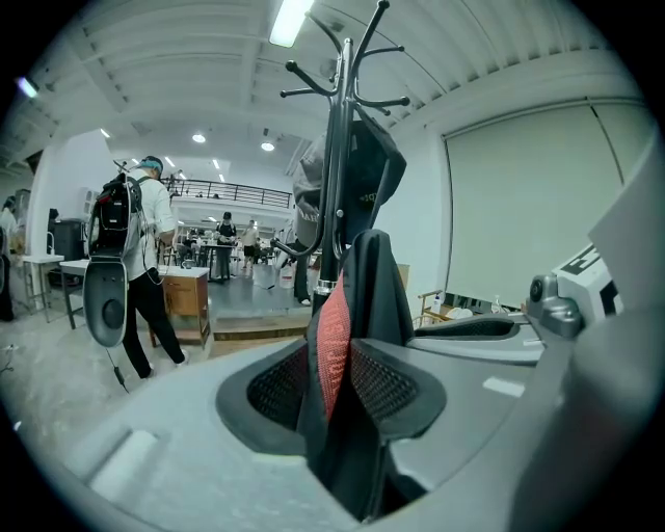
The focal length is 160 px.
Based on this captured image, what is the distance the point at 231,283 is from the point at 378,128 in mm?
3438

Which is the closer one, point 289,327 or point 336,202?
point 336,202

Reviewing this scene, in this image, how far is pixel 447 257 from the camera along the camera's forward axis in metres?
1.405

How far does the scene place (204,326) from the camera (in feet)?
4.290

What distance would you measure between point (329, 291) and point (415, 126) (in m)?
2.340

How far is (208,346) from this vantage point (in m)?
1.225

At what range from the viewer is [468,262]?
125.6cm

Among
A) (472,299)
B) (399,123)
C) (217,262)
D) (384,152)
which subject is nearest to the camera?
(384,152)

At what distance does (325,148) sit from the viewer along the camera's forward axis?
262mm

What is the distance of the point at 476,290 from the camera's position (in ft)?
3.832

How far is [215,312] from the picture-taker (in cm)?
167.0

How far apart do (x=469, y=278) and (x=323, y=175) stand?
1702 mm

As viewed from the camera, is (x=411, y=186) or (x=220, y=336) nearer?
(x=220, y=336)

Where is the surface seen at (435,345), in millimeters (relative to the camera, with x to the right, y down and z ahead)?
(76, 60, 94)

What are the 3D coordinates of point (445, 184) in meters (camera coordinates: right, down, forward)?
(1.198, -0.825, 1.336)

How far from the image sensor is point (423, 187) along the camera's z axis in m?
1.494

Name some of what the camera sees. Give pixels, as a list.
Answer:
- red strip (330, 344)

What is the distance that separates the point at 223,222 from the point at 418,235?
3.287 metres
